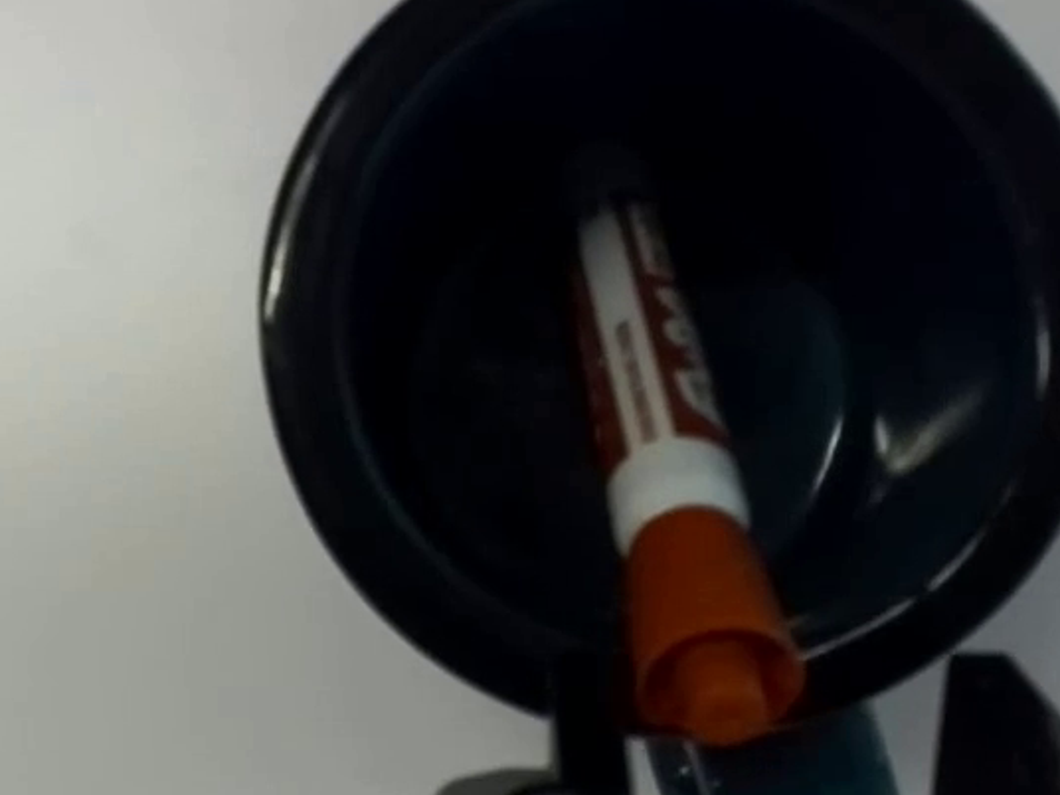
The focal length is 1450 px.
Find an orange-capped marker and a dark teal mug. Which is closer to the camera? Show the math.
Orange-capped marker: at (716, 661), depth: about 15.1 cm
Dark teal mug: at (701, 28), depth: about 18.6 cm
Compare the depths: 15.1 < 18.6
Closer to the camera: orange-capped marker
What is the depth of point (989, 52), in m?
0.173
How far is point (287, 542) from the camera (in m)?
0.262
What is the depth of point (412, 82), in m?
0.172
